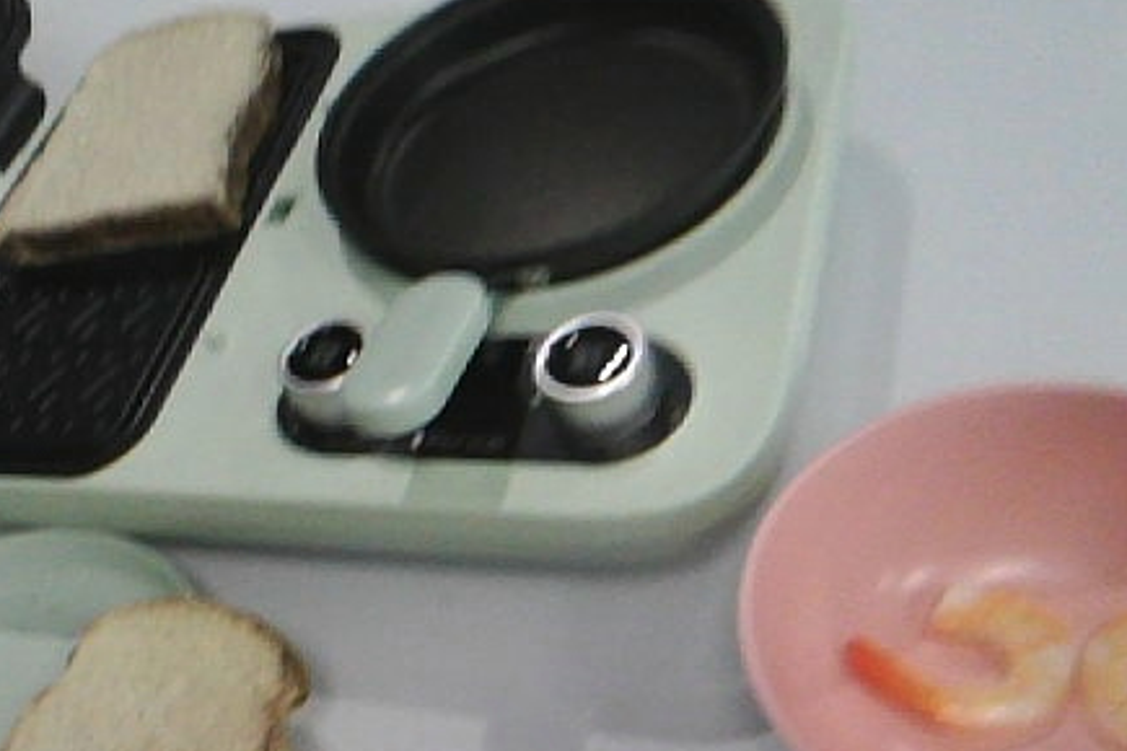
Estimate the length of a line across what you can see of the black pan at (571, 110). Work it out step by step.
Physical size ≈ 15.6 cm
Opposite edges: (331, 207), (784, 37)
Apparent size = √((784 - 331)² + (207 - 37)²) = 484 px
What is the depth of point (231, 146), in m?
0.483
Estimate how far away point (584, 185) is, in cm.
42.7
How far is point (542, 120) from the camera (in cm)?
45.7
